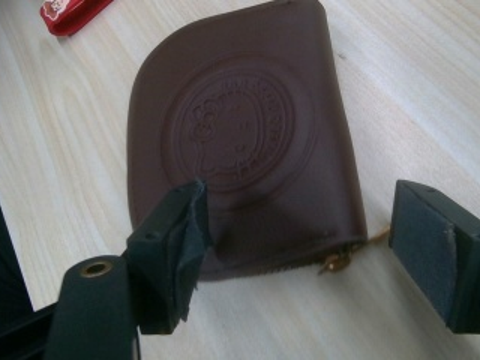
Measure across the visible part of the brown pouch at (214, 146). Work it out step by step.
Real size ≈ 8.5 cm
Edges: (130, 163), (345, 122)
Apparent size = √((345 - 130)² + (163 - 122)²) = 219 px
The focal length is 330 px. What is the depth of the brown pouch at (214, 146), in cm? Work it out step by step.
Depth = focal length × real size / apparent size = 330 × 8.5 / 219 = 12.8 cm
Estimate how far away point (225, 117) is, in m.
0.121
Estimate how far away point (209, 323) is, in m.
0.133
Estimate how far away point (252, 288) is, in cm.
13.1
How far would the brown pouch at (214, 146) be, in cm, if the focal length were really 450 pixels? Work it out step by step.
Depth = focal length × real size / apparent size = 450 × 8.5 / 219 = 17.5 cm
